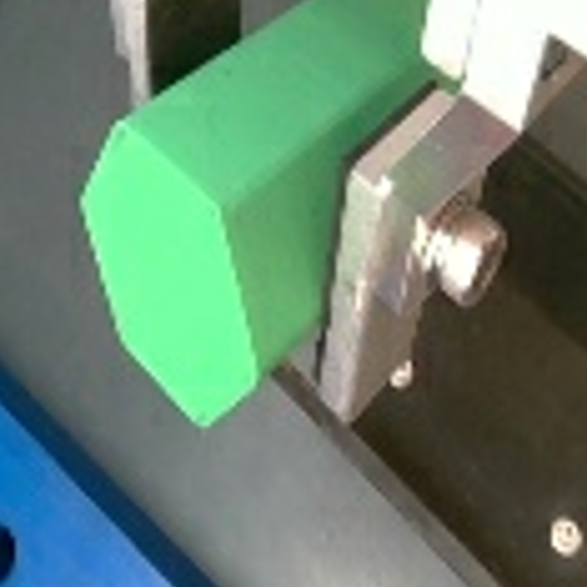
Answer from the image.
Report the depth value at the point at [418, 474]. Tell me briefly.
0.306 metres from the camera.
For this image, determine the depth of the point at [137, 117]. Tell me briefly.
Estimated at 0.123 metres.
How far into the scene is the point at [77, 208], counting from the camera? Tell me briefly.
Somewhere near 0.381 metres.
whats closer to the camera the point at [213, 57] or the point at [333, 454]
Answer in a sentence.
The point at [213, 57] is closer to the camera.
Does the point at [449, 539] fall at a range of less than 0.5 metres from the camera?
Yes.
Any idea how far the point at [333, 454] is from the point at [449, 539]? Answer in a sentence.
It comes to 0.081 metres.
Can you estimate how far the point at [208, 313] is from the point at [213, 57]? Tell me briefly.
0.044 metres
